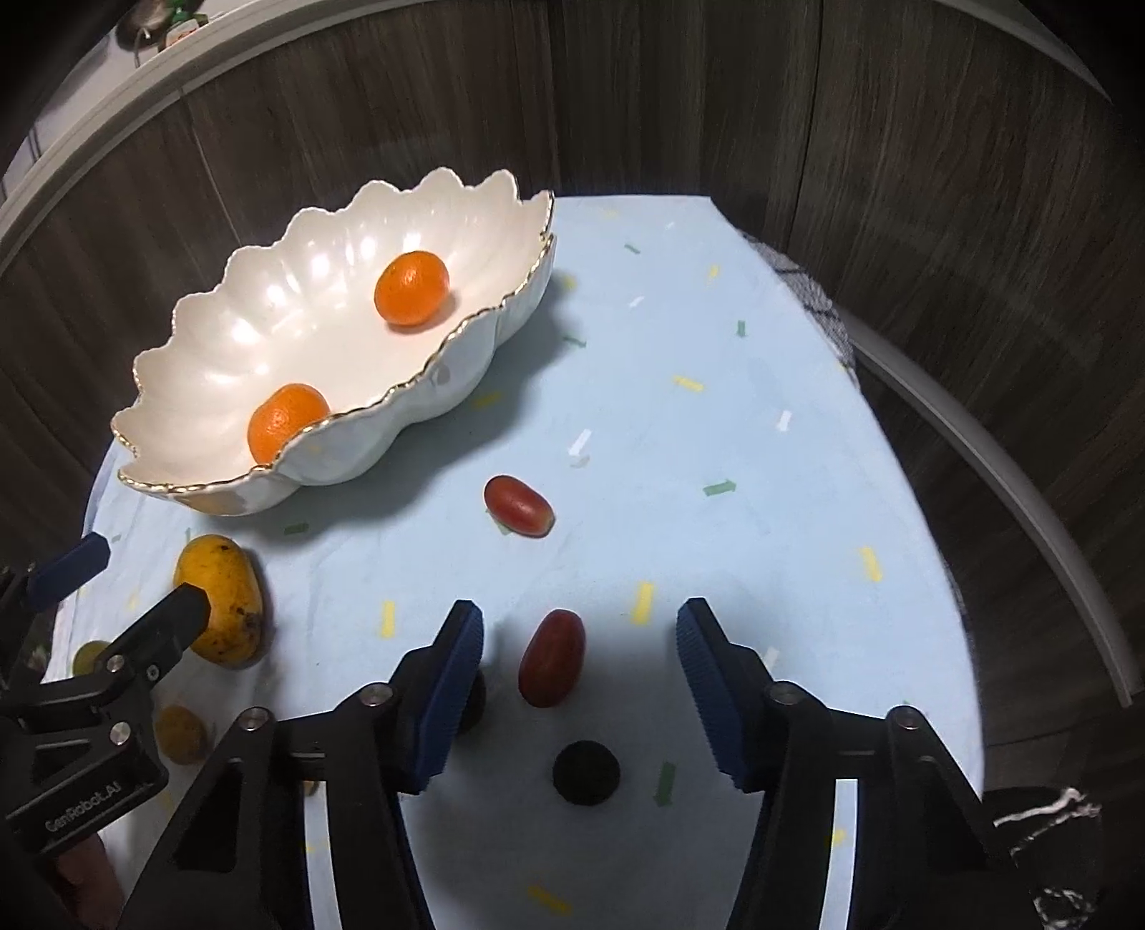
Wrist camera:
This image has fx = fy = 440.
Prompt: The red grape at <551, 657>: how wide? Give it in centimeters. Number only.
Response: 1.9

